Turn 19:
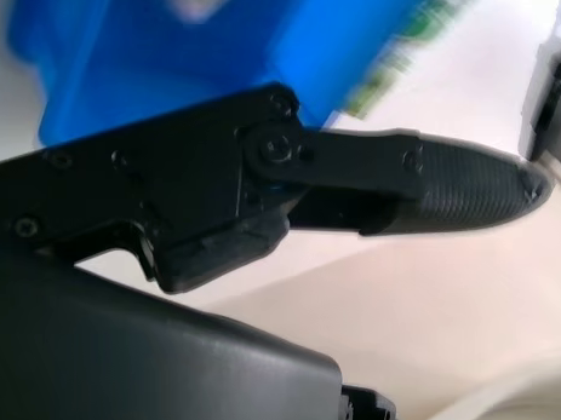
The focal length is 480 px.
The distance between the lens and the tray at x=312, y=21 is 0.299 m.
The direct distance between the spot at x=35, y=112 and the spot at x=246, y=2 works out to 0.138 m.
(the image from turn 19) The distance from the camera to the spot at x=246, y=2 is 0.282 m.
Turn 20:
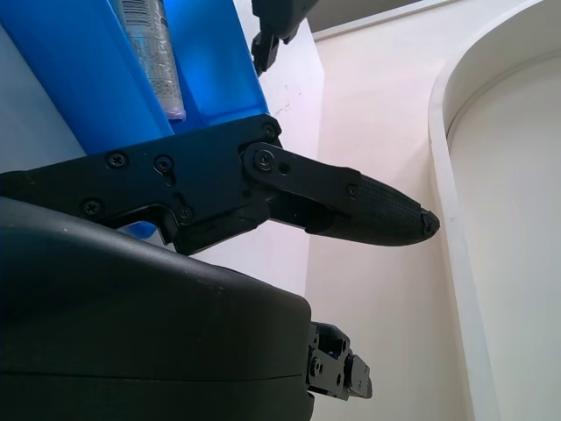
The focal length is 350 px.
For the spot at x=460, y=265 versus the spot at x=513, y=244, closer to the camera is the spot at x=460, y=265.
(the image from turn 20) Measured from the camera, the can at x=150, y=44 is 0.175 m away.
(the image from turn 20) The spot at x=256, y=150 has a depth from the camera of 0.086 m.
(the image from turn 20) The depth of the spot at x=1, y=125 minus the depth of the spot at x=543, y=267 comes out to -0.252 m.
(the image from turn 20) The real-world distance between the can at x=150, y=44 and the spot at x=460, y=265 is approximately 0.310 m.
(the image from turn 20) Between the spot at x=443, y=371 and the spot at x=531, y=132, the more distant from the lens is the spot at x=531, y=132.
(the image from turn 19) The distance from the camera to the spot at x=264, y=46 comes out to 0.311 m.
